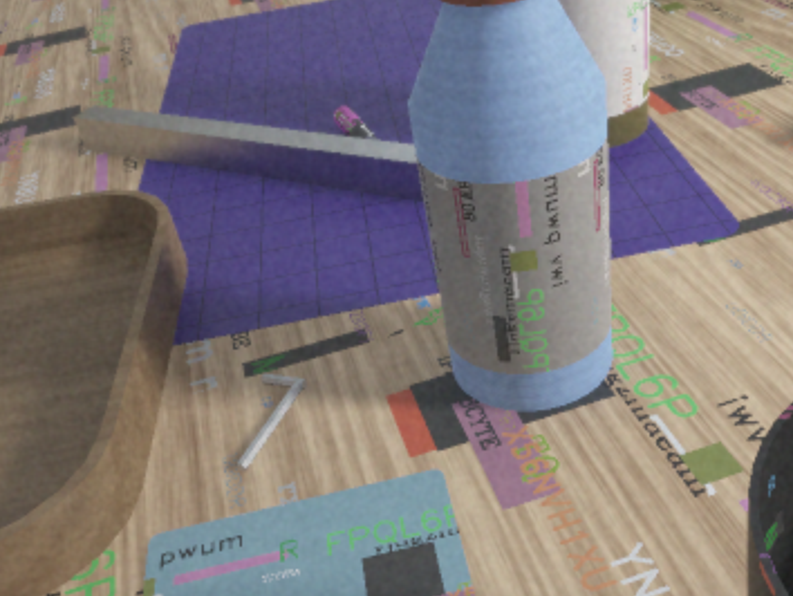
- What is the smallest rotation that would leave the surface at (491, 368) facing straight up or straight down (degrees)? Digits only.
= 89
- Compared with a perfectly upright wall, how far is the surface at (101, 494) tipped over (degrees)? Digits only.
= 0
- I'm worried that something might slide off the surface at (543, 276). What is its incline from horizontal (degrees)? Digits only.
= 90
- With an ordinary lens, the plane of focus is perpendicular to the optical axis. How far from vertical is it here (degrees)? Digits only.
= 33
